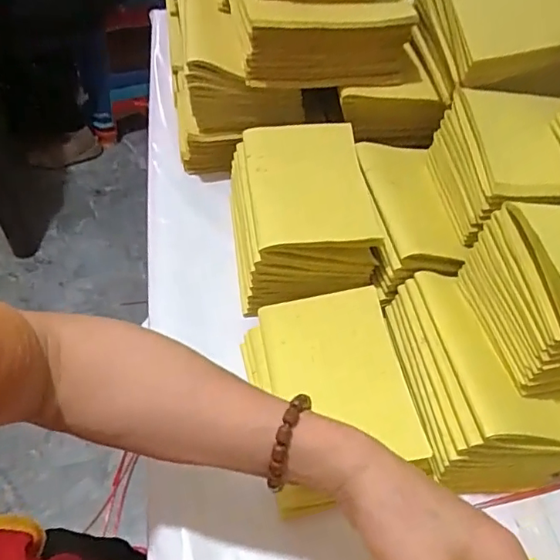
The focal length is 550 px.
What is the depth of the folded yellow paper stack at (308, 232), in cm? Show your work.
Edge pixels: (306, 124), (306, 297)
True span ≈ 17.3 cm
Span in pixels = 297 - 124 = 173 px
Depth = focal length × true span / span in pixels = 550 × 17.3 / 173 = 55.0 cm
